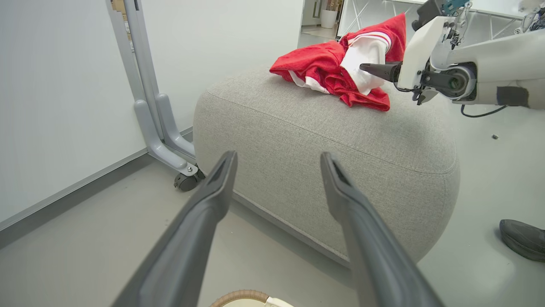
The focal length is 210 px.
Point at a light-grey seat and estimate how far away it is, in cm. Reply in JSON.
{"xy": [323, 140], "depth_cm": 34.9}
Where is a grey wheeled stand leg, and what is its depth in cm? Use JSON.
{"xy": [185, 181], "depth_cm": 62.8}
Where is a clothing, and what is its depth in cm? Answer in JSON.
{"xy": [336, 68], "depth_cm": 39.8}
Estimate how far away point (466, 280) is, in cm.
49.2
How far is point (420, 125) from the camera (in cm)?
35.9
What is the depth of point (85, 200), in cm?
58.2
